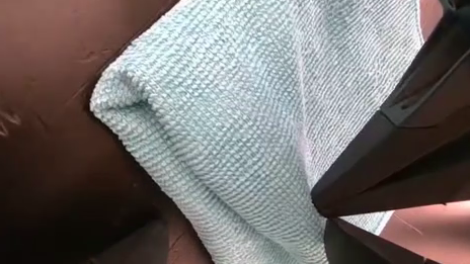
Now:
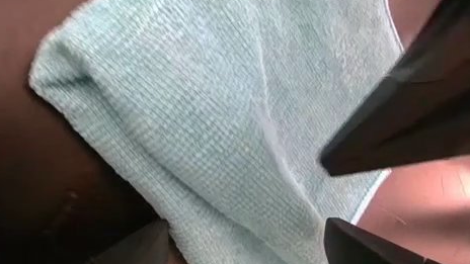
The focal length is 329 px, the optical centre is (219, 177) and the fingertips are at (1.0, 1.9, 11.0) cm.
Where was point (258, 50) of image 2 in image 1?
[299, 73]
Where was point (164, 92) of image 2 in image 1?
[215, 120]
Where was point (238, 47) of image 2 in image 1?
[282, 72]
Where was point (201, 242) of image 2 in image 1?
[236, 256]
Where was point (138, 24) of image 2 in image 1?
[195, 55]
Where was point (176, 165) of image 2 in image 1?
[220, 187]
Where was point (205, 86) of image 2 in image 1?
[252, 114]
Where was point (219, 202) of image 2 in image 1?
[255, 221]
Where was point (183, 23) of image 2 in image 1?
[235, 53]
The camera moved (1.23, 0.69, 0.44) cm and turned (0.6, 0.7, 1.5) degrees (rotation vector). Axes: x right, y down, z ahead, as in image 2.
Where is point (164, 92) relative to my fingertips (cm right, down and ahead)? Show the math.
Same point in image 1: (215, 120)
Lens distortion: small
Without the rotation = (215, 120) rotated by (-0.6, -0.7, -1.5) degrees = (210, 124)
Shift in x = 210 - 164 = 46 px
Pixels from centre = 210 - 219 = -9 px
Depth = (focal length * move right - pixels from centre * move ahead) / shift = (329 * 1.23 - (-9) * 0.44) / 46 = (404.67 - (-3.96)) / 46 = 408.63 / 46 = 8.9 cm
Right of the camera = (x - centre x) * depth / focal length = (164 - 219) * 8.9 / 329 = -1.5 cm
Down from the camera = (y - centre y) * depth / focal length = (92 - 177) * 8.9 / 329 = -2.3 cm
From the fingertips = (right, down, depth) - fingertips = (-1.5, -2.3, 8.9) - (1.0, 1.9, 11.0) = (-2.5, -4.2, -2.1) cm
Would closing now pinch that exact spot? no
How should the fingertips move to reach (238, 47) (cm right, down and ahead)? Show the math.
Same point in image 1: (282, 72)
Lens distortion: small
Without the rotation = (282, 72) rotated by (-0.6, -0.7, -1.5) degrees = (275, 74)
Shift in x = 275 - 238 = 37 px
Pixels from centre = 275 - 219 = 56 px
Depth = (focal length * move right - pixels from centre * move ahead) / shift = (329 * 1.23 - 56 * 0.44) / 37 = (404.67 - 24.64) / 37 = 380.03 / 37 = 10.3 cm
Right of the camera = (x - centre x) * depth / focal length = (238 - 219) * 10.3 / 329 = 0.6 cm
Down from the camera = (y - centre y) * depth / focal length = (47 - 177) * 10.3 / 329 = -4.1 cm
From the fingertips = (right, down, depth) - fingertips = (0.6, -4.1, 10.3) - (1.0, 1.9, 11.0) = (-0.4, -6.0, -0.7) cm
Would closing now pinch that exact spot? no
